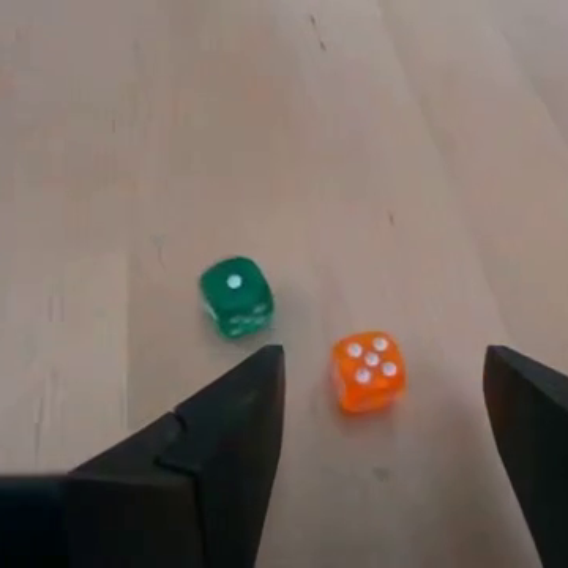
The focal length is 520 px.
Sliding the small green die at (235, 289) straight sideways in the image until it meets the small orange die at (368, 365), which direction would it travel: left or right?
Right.
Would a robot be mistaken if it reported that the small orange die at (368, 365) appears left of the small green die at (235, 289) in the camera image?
Yes.
